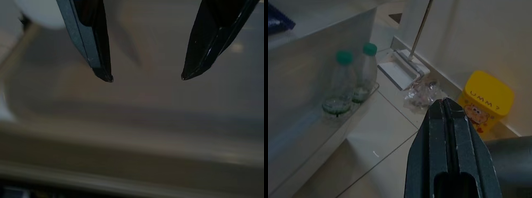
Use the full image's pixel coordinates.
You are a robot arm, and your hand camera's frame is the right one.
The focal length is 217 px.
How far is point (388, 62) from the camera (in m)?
1.052
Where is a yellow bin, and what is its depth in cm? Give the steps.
Position in the image: (487, 98)
Edge pixels: (465, 84), (501, 118)
Size in pixels = √((501 − 465)² + (118 − 84)²) = 50 px
Physical size ≈ 19.8 cm
Depth = focal length × physical size ÷ size in pixels = 217 × 19.8 ÷ 50 = 85.9 cm
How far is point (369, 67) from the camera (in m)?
0.427
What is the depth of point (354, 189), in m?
0.745
